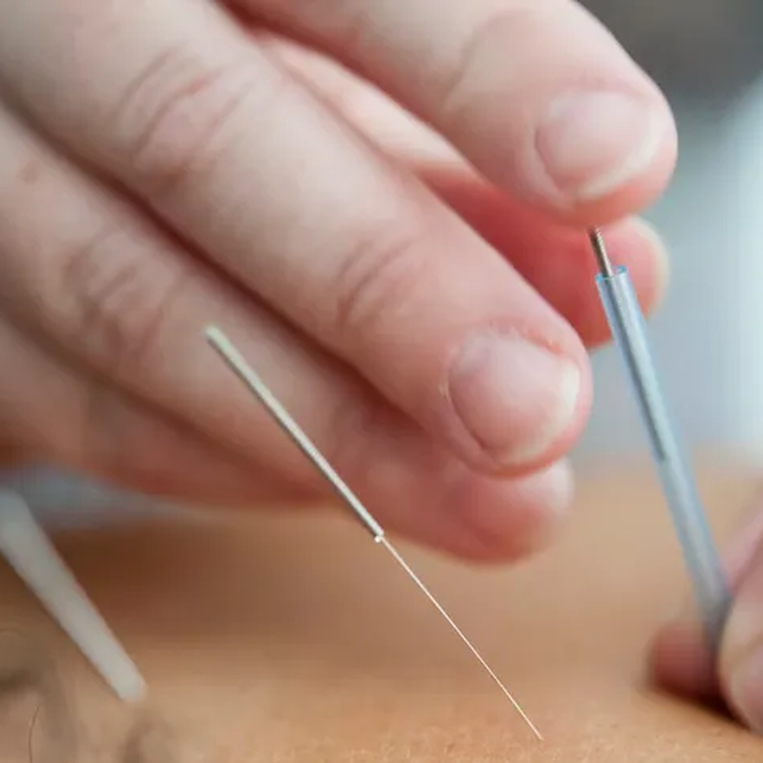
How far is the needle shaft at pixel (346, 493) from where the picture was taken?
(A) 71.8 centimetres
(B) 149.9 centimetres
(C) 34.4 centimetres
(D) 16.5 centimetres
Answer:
D
